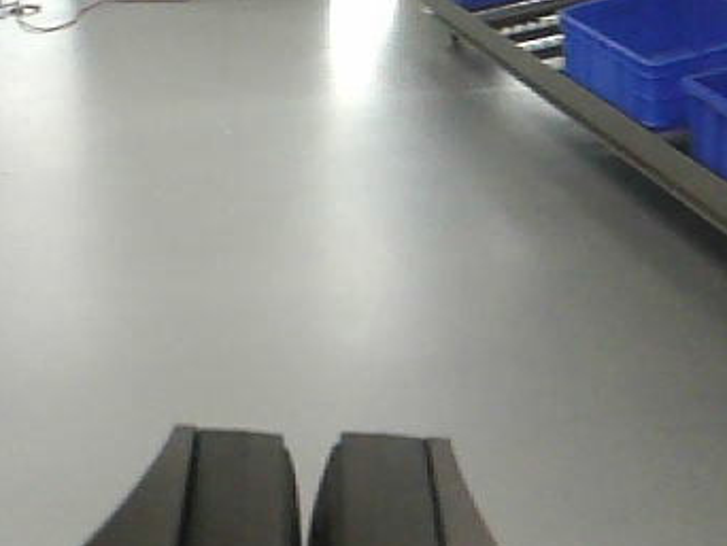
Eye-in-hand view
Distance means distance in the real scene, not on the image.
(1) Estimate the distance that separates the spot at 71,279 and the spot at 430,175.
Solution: 91 cm.
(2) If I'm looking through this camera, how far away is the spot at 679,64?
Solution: 214 cm.
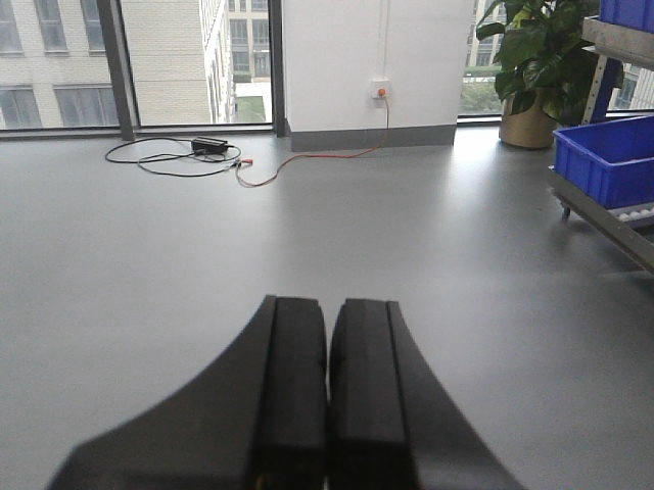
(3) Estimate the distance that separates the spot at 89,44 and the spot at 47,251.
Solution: 136 cm.
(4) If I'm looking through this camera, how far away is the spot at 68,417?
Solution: 121 cm.
